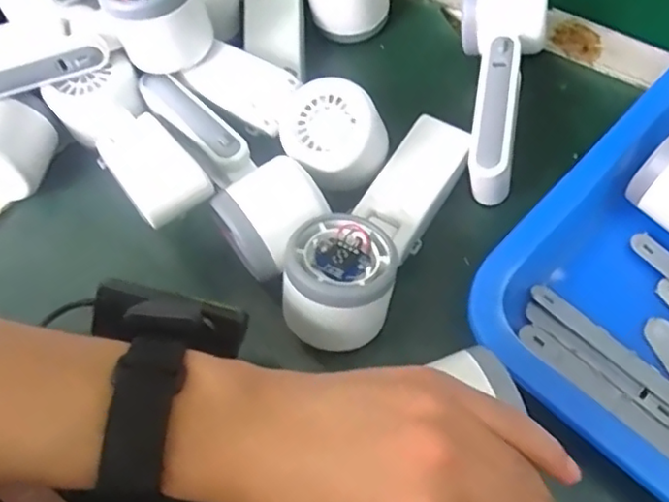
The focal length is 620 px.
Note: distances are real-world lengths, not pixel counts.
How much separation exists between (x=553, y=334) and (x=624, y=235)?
8.0 cm

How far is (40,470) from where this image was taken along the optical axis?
0.237 metres

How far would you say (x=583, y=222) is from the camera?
0.365 meters

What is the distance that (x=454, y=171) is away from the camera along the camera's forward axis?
1.225 feet

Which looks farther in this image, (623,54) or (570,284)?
(623,54)

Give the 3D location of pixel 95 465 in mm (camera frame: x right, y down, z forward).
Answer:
(-90, 81, 239)

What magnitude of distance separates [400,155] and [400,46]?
12.6 centimetres

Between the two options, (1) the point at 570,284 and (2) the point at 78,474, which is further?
(1) the point at 570,284

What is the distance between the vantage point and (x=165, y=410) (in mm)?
243

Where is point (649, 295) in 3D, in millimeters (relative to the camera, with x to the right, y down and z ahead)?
(178, 25, 344)

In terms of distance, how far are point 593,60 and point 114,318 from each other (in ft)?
1.178

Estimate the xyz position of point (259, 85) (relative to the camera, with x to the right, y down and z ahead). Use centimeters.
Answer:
(-4.7, -10.5, 39.6)

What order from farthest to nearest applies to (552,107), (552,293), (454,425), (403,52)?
(403,52) → (552,107) → (552,293) → (454,425)

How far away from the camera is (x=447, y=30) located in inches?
17.81

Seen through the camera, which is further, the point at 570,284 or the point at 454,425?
the point at 570,284

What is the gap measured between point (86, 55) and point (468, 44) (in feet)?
0.805

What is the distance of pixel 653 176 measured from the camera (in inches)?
13.09

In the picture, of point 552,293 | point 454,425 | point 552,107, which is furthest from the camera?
point 552,107

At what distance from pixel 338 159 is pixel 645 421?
0.213 metres

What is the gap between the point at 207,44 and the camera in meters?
0.408

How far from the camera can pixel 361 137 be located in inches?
13.84

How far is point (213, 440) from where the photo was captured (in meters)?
0.247

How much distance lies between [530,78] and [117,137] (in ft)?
0.916
